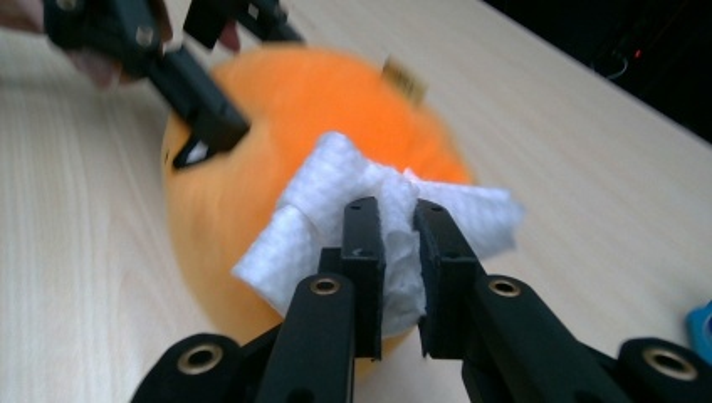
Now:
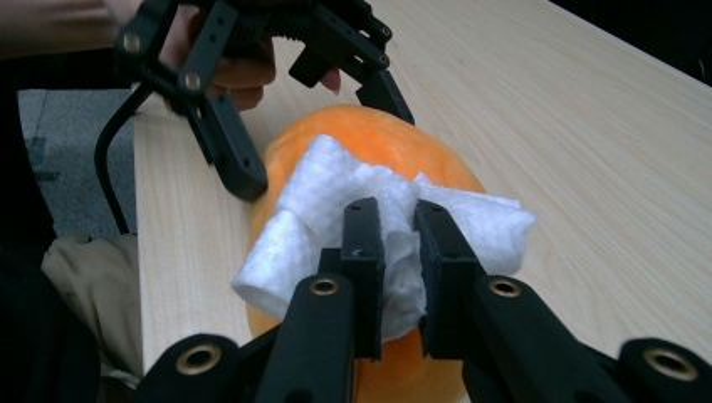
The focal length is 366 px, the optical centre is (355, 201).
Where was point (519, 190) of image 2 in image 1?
hidden
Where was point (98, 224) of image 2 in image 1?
out of view
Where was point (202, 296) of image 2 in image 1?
[39, 344]
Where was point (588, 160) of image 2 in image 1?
[511, 153]
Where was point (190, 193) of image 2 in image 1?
[35, 200]
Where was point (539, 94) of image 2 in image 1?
[462, 85]
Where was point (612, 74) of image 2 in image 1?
[528, 68]
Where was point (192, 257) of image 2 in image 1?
[28, 289]
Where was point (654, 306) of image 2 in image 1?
[579, 304]
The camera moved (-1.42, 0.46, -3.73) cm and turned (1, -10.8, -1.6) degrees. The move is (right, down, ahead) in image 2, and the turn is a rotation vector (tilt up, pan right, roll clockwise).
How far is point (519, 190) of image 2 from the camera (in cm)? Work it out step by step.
Same point in image 1: hidden, so can't triangulate
Estimated depth ≈ 28.4 cm
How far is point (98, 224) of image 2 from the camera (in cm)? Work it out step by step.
Same point in image 1: out of view, so can't triangulate
Estimated depth ≈ 104.9 cm
